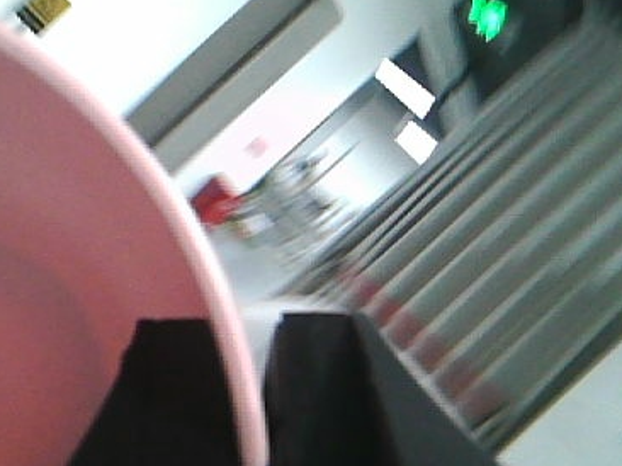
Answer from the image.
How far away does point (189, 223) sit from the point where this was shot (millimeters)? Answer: 101
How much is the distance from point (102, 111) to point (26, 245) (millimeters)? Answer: 60
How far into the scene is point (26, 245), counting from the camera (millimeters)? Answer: 152
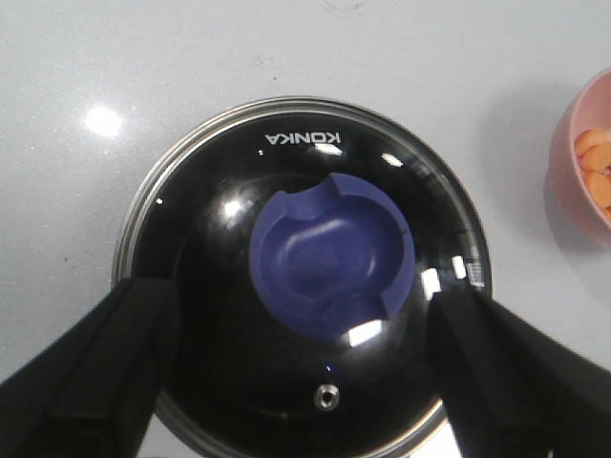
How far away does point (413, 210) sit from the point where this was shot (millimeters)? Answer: 223
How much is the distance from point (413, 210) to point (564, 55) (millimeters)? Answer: 242
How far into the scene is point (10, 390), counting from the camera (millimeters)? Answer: 69
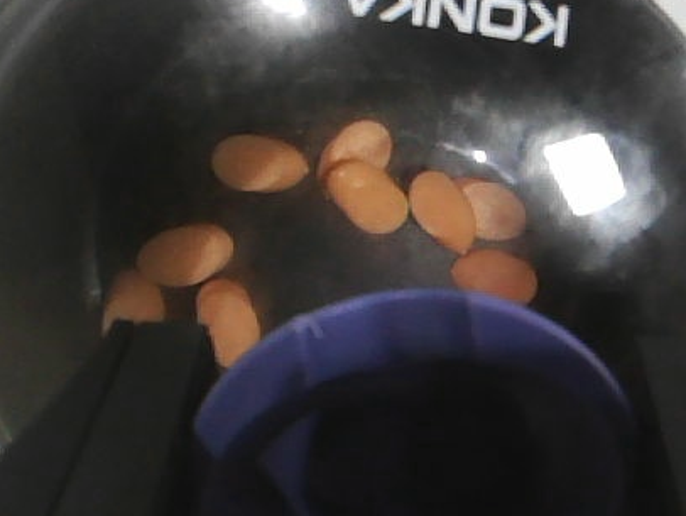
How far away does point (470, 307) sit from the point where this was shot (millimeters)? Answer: 110
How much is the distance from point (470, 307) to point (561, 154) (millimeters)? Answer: 162
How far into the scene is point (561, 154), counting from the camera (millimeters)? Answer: 259
